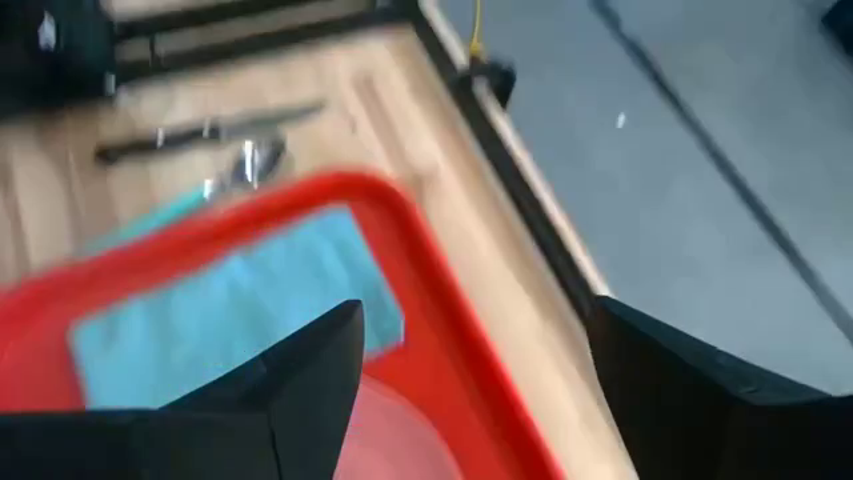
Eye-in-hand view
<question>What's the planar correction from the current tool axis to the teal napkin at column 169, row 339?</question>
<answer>21.3 cm to the left, 13.0 cm down.</answer>
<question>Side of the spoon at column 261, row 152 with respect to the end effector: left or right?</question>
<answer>Left.</answer>
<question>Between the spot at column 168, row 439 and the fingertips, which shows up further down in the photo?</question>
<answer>The spot at column 168, row 439.</answer>
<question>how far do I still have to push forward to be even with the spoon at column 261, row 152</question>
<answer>31.6 cm.</answer>
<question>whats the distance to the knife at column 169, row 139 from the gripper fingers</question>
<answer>40.5 cm.</answer>
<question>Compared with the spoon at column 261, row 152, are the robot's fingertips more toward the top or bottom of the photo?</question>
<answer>Bottom.</answer>
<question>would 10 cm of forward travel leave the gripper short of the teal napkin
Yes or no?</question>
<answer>Yes.</answer>
